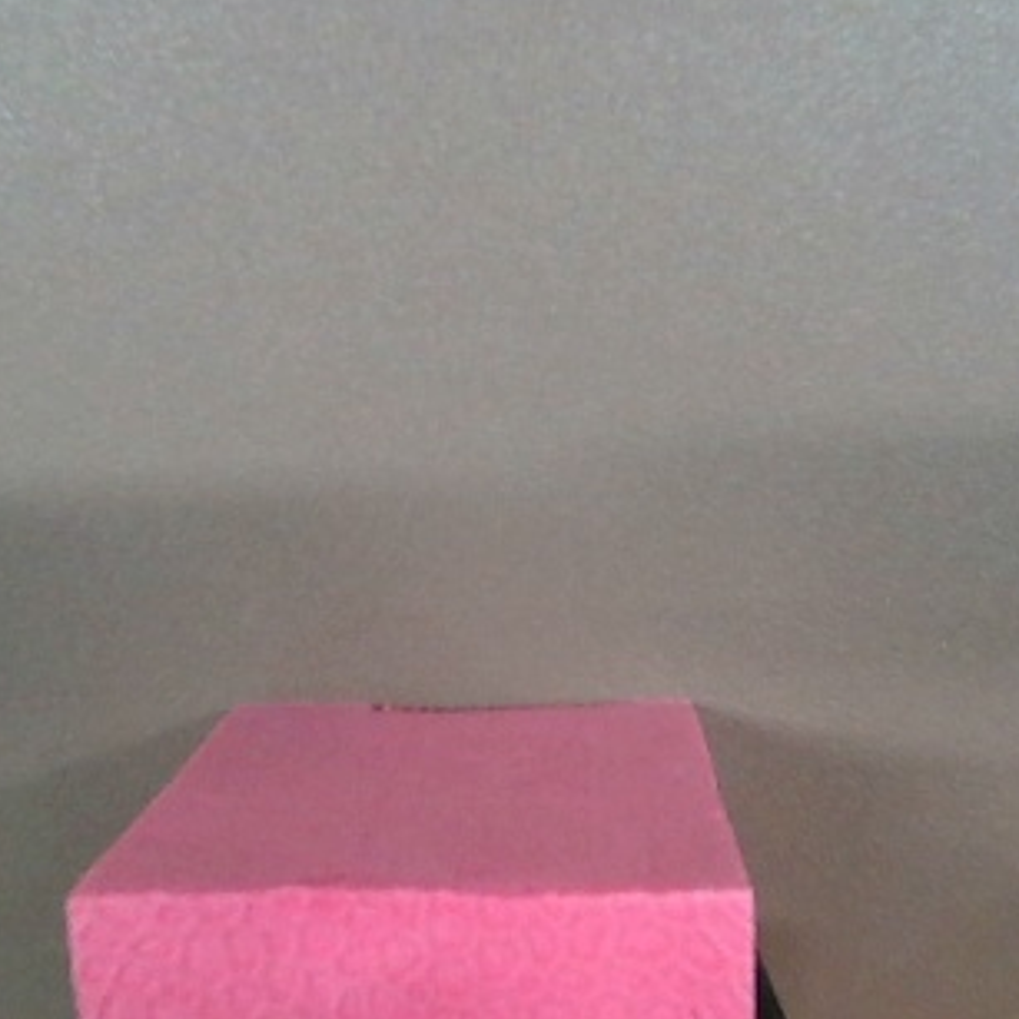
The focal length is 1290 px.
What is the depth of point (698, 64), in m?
0.155
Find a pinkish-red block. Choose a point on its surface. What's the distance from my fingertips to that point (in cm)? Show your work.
Where the fingertips would meet: at (455, 964), depth ≈ 16.4 cm
Pinkish-red block: at (416, 964), depth ≈ 11.4 cm
Ahead = object depth − fingertip depth = 11.4 − 16.4 = -5.0 cm
Right of the fingertips ≈ 0.0 cm
Down from the fingertips ≈ -1.8 cm
Total distance = √(ahead² + right² + down²) = √((-5.0)² + 0.0² + (-1.8)²) = 5.3 cm
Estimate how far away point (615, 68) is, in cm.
15.6
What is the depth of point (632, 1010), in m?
0.114
